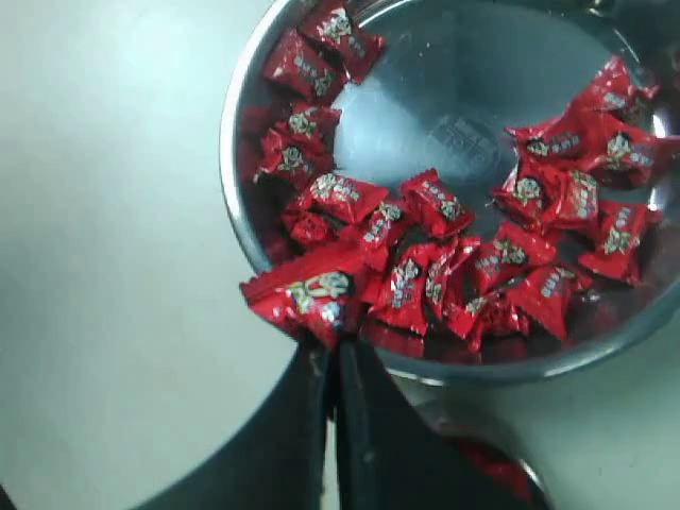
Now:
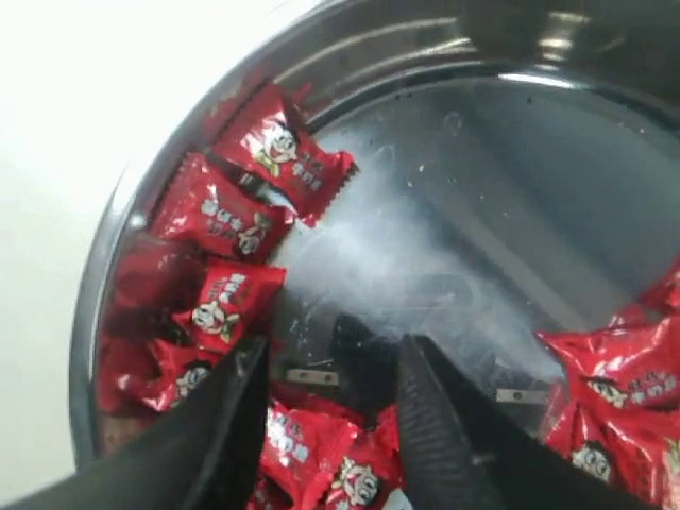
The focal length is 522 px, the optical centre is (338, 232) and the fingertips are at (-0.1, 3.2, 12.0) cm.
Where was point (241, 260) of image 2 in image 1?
[315, 100]
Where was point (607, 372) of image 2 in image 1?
[538, 137]
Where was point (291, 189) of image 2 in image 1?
[347, 53]
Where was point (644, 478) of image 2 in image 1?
[558, 189]
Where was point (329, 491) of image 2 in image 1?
[372, 214]
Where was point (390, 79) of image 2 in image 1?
out of view
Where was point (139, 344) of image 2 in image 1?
[257, 142]
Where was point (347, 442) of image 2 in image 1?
[383, 195]
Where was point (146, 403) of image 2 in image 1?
[262, 171]
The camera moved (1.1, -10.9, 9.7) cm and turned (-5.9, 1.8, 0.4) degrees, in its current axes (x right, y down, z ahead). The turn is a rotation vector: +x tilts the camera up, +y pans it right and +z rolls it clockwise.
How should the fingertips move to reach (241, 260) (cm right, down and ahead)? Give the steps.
Same point in image 1: (315, 100)
Lens distortion: small
With the camera's turn undone = (315, 100) rotated by (5.9, -1.8, -0.4) degrees = (296, 41)
Shift in y = 41 - 260 = -219 px
Pixels from centre = 41 - 232 = -191 px
Depth = (focal length * move down - pixels from centre * move ahead) / shift = (522 * (-10.9) - (-191) * 9.7) / (-219) = (-5689.8 - (-1852.7)) / (-219) = -3837.1 / (-219) = 17.5 cm
Right of the camera = (x - centre x) * depth / focal length = (241 - 338) * 17.5 / 522 = -3.3 cm
Down from the camera = (y - centre y) * depth / focal length = (260 - 232) * 17.5 / 522 = 0.9 cm
From the fingertips = (right, down, depth) - fingertips = (-3.3, 0.9, 17.5) - (-0.1, 3.2, 12.0) = (-3.2, -2.3, 5.5) cm
Would the fingertips close on that exact spot? no
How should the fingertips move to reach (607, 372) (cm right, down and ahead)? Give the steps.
Same point in image 1: (538, 137)
Lens distortion: small
With the camera's turn undone = (538, 137) rotated by (5.9, -1.8, -0.4) degrees = (523, 80)
Shift in y = 80 - 372 = -292 px
Pixels from centre = 80 - 232 = -152 px
Depth = (focal length * move down - pixels from centre * move ahead) / shift = (522 * (-10.9) - (-152) * 9.7) / (-292) = (-5689.8 - (-1474.4)) / (-292) = -4215.4 / (-292) = 14.4 cm
Right of the camera = (x - centre x) * depth / focal length = (607 - 338) * 14.4 / 522 = 7.4 cm
Down from the camera = (y - centre y) * depth / focal length = (372 - 232) * 14.4 / 522 = 3.9 cm
From the fingertips = (right, down, depth) - fingertips = (7.4, 3.9, 14.4) - (-0.1, 3.2, 12.0) = (7.5, 0.7, 2.4) cm
Would the fingertips close on that exact spot? no
